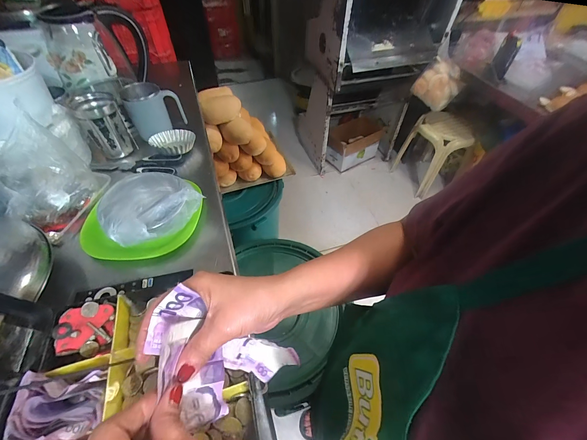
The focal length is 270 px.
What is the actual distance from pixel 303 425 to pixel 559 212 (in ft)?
3.557

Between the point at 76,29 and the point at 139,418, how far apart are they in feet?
2.382

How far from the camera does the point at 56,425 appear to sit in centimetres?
26.2

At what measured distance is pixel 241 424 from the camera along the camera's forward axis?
303 millimetres

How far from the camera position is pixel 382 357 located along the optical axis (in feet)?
0.732

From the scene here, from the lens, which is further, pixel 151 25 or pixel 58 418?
pixel 151 25

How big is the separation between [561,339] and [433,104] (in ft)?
4.573

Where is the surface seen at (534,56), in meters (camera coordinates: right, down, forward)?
(0.972, -0.660, 1.086)

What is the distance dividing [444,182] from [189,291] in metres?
1.773

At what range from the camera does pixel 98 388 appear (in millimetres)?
296

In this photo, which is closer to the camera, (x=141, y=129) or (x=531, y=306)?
(x=531, y=306)

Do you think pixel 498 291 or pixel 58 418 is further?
pixel 58 418

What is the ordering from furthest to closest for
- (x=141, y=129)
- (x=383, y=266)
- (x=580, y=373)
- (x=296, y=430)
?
(x=296, y=430), (x=141, y=129), (x=383, y=266), (x=580, y=373)

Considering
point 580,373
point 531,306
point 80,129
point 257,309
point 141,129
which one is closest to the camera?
point 580,373

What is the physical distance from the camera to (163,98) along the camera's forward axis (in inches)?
24.83

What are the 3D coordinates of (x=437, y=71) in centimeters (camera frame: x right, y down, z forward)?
(65.4, -67.3, 122.0)

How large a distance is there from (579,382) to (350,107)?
1724 millimetres

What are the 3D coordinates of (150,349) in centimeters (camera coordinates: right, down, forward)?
(-11.4, 10.3, 21.4)

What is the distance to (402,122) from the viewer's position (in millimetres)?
1598

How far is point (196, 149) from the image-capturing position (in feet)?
2.150

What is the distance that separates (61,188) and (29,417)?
0.362m

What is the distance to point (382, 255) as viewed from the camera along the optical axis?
310 millimetres

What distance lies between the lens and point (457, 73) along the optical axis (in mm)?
1265
